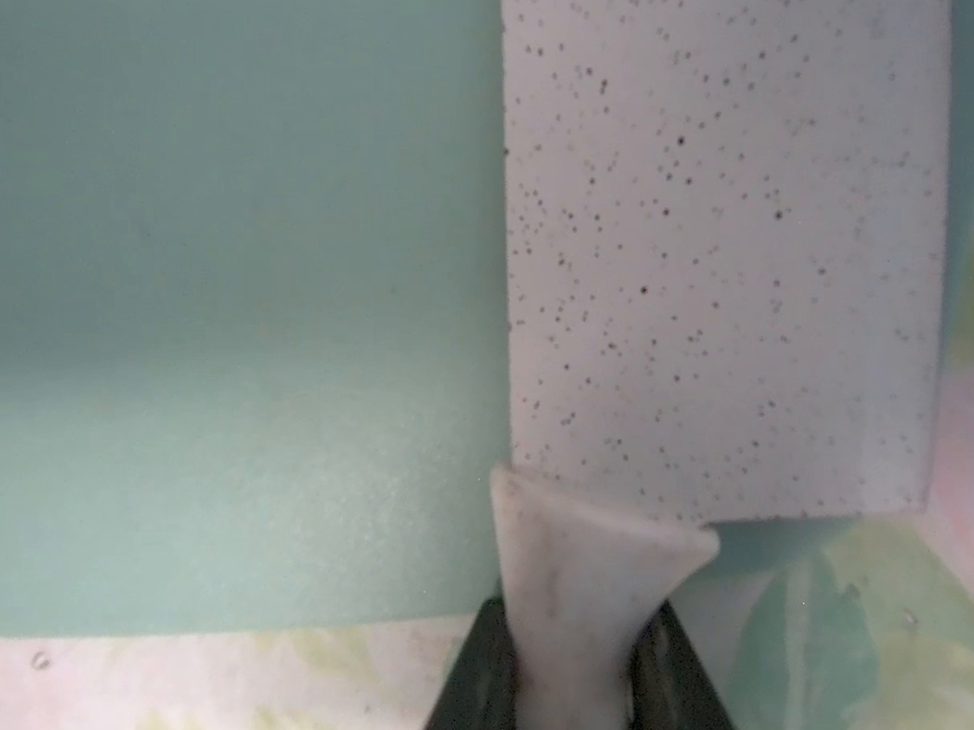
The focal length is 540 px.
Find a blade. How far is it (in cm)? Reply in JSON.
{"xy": [717, 142], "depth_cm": 8.7}
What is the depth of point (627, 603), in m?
0.08
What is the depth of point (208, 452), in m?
0.10
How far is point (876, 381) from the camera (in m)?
0.09
